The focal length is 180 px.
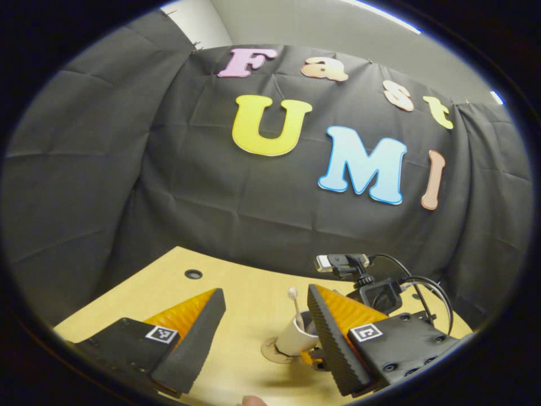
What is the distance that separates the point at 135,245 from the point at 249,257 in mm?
758

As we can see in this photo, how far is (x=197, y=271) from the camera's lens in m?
0.576

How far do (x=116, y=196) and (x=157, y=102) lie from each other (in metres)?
0.676

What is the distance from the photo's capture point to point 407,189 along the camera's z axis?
69.5 centimetres

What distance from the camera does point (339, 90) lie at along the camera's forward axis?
71.3 cm

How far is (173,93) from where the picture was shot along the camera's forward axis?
0.798m

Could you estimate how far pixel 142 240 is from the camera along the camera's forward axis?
87.1 centimetres

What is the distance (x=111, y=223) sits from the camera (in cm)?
70.0

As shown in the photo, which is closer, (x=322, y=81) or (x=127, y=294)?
(x=127, y=294)

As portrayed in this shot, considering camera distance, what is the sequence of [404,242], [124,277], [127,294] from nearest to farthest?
[127,294], [404,242], [124,277]

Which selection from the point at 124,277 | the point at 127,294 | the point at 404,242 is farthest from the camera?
the point at 124,277

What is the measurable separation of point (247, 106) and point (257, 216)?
2.000 ft

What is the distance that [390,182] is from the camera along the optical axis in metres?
0.710

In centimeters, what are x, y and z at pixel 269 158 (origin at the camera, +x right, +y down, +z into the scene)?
(-0.3, -22.0, 76.7)

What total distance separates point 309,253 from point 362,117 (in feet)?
2.611

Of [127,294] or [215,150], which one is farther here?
[215,150]

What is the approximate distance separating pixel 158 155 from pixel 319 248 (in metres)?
0.993

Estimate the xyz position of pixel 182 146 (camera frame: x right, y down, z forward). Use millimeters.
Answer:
(-447, -331, 808)

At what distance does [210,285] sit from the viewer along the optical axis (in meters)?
0.509

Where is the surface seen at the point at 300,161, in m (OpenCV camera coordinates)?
(0.131, -0.204, 0.756)

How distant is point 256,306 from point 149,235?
2.608 ft

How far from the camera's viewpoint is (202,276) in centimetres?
55.5

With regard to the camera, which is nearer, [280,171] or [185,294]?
[185,294]
